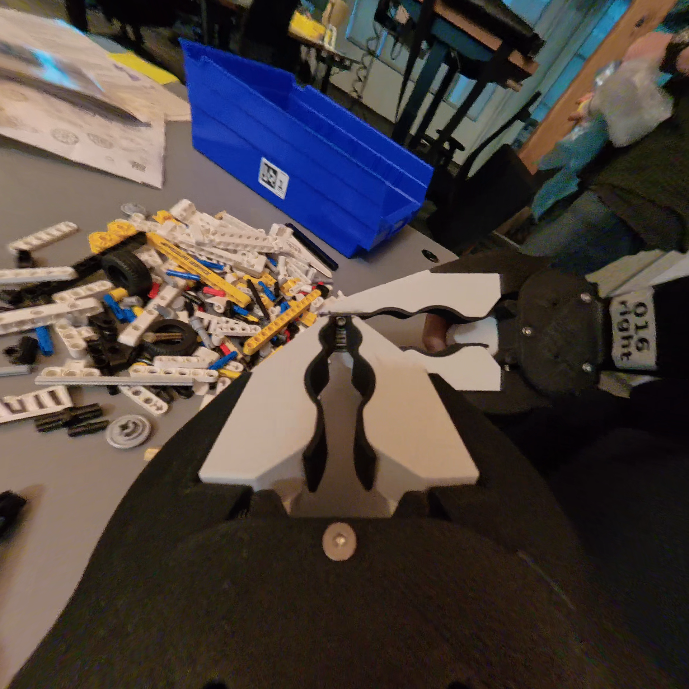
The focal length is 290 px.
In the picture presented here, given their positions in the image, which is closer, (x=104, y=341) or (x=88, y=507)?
(x=88, y=507)

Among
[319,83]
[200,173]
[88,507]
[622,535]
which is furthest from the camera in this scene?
[319,83]

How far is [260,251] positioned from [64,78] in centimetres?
29.6

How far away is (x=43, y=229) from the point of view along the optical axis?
21.4 cm

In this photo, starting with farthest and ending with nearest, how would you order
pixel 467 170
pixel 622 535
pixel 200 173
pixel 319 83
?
pixel 319 83
pixel 467 170
pixel 200 173
pixel 622 535

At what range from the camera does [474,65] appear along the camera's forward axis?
1391 mm

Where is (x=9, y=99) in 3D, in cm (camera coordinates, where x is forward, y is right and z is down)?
(25.2, -29.3, -21.3)

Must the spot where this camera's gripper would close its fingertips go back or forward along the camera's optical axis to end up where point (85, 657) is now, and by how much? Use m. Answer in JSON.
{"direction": "back", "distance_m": 0.114}

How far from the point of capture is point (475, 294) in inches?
6.31

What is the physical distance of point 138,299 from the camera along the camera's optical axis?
199 millimetres

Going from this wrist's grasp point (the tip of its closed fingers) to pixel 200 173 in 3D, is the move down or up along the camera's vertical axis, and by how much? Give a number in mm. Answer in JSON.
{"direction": "up", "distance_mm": 195}

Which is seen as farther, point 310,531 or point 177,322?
point 177,322

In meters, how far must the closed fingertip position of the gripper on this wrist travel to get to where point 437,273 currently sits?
0.056

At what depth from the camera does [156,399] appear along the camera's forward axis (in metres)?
0.169

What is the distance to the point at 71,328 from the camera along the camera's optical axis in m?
0.170

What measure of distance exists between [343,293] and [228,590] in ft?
0.956

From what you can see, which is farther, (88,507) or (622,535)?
(622,535)

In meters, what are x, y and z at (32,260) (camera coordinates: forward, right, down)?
(0.190, -0.205, -0.055)

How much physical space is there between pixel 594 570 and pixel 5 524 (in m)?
0.288

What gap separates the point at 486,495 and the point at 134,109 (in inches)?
22.01

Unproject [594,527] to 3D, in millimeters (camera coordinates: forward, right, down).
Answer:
(177, 154, 112)

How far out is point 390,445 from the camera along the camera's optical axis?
71 mm

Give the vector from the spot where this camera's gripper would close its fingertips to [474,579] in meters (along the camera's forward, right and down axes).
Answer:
(-0.107, 0.021, 0.052)

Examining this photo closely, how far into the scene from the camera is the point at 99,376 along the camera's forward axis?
0.157 meters

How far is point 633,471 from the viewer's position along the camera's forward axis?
0.608 ft

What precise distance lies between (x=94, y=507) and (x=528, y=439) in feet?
0.970

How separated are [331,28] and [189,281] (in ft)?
14.386
